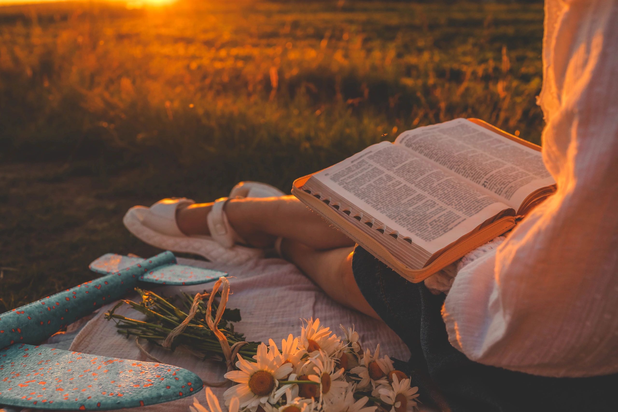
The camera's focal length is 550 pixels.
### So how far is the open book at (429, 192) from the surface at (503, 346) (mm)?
~199 mm

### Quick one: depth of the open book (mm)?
~570 mm

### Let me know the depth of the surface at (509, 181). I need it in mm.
~572 mm

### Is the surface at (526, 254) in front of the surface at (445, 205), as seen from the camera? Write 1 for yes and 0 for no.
1

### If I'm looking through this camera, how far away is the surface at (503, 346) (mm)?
~412 mm

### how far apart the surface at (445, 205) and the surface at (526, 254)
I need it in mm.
~170 mm

